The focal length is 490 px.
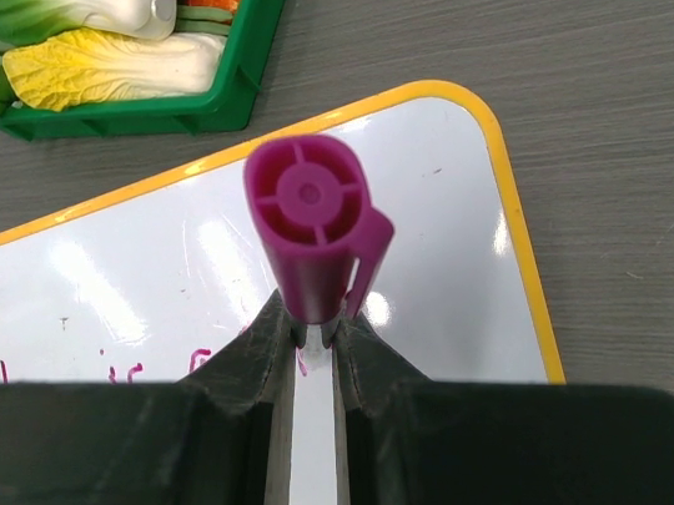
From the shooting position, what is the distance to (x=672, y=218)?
28.6 cm

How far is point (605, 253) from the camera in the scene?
0.293 m

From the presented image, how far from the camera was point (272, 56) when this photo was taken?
0.456 meters

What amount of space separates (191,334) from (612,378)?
0.225 metres

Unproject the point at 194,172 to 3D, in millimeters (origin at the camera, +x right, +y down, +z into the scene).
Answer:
(-56, -31, 190)

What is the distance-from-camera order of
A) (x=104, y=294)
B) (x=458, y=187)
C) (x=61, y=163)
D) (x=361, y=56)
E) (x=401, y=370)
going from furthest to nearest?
1. (x=61, y=163)
2. (x=361, y=56)
3. (x=104, y=294)
4. (x=458, y=187)
5. (x=401, y=370)

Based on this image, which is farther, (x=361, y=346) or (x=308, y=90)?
(x=308, y=90)

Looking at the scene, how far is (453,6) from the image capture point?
39.7cm

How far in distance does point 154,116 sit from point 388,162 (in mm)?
333

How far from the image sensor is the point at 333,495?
8.39 inches

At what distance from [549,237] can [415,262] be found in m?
0.167

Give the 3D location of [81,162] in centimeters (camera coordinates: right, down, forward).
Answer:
(-27.6, -9.7, 51.6)

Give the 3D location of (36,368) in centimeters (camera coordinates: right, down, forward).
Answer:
(-15.3, 5.9, 24.4)

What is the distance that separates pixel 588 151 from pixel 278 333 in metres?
0.286

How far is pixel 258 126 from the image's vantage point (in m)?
0.434

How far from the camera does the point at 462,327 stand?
0.591 ft

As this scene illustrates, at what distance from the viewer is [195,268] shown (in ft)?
0.665

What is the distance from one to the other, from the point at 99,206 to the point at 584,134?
0.965 ft

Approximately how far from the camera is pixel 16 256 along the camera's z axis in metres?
0.225

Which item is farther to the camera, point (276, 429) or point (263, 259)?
point (263, 259)

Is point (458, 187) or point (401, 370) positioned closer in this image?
point (401, 370)

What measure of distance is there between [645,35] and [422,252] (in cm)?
27.4

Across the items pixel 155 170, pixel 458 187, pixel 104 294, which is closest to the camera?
pixel 458 187
